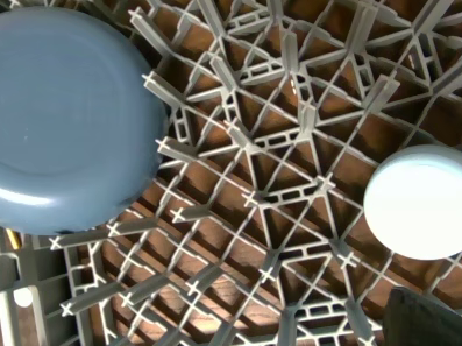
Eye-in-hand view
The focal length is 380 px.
Q: What is the lateral distance, with direction, from the gripper tips to the blue plate located at (47, 114)?
A: left: 11.3 cm
Q: Along the gripper's pointing direction, how far is the fingertip plane from the blue plate located at (47, 114)?
A: 21.2 cm
